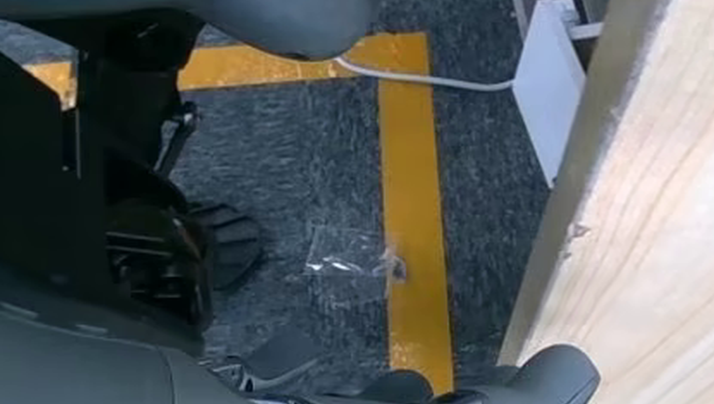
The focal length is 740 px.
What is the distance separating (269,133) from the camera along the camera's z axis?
2.323 feet

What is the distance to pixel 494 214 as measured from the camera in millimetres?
664

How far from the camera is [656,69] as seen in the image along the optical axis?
0.093m

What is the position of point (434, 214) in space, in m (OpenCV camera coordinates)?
(0.071, 0.011, 0.668)

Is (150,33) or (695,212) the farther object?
(150,33)

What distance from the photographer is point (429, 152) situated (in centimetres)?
68.9

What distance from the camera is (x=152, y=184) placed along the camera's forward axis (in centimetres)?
33.0

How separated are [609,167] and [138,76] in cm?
35.7

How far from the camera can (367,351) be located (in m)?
0.629

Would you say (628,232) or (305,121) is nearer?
(628,232)

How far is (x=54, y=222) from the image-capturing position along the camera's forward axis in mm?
265

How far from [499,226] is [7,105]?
47.0 cm

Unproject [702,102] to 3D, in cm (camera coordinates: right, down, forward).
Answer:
(4.7, -1.4, 9.9)

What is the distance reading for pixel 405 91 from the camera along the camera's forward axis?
2.337ft

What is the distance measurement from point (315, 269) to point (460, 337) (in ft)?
0.461

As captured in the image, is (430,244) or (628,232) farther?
(430,244)

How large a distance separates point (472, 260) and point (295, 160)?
0.617 ft

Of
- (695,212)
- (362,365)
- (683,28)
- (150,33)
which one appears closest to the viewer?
(683,28)

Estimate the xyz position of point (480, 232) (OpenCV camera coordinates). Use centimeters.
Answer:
(11.1, 2.8, 65.9)

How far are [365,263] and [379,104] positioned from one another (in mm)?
158

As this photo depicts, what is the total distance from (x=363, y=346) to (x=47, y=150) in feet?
1.318

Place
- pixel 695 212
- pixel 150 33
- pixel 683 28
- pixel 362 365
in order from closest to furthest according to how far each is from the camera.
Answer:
pixel 683 28 → pixel 695 212 → pixel 150 33 → pixel 362 365

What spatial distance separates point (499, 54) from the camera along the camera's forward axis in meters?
0.717
